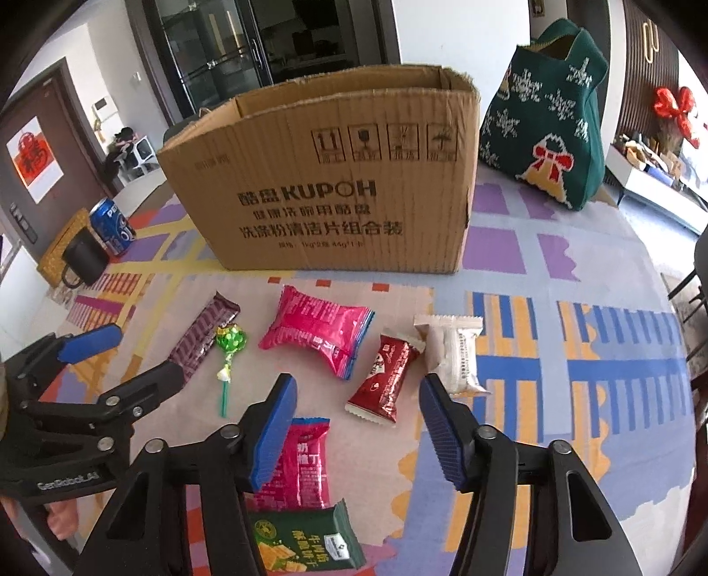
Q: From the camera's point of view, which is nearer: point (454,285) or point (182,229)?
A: point (454,285)
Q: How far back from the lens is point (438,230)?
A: 17.9 centimetres
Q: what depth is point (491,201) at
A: 27.1 centimetres
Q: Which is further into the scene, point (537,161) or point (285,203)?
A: point (537,161)
